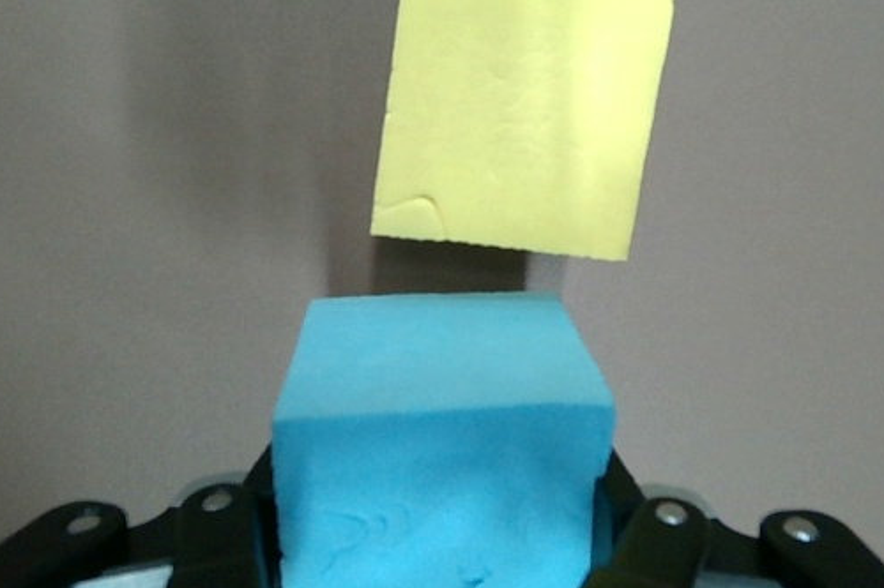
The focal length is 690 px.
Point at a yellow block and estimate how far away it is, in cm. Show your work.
Position in the image: (525, 75)
Edge pixels: (390, 87), (651, 120)
Size in the image = sqrt((651 - 390)^2 + (120 - 87)^2) = 263 px
Actual size ≈ 5.8 cm
Distance from the camera = focal length * actual size / size in the image = 690 * 5.8 / 263 = 15.2 cm
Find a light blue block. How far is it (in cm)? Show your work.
Position in the image: (442, 426)
Edge pixels: (273, 457), (607, 457)
Size in the image = 607 - 273 = 334 px
Actual size ≈ 5.8 cm
Distance from the camera = focal length * actual size / size in the image = 690 * 5.8 / 334 = 12.0 cm
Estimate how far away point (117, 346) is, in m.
0.215
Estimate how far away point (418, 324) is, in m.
0.151
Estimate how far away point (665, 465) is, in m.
0.238
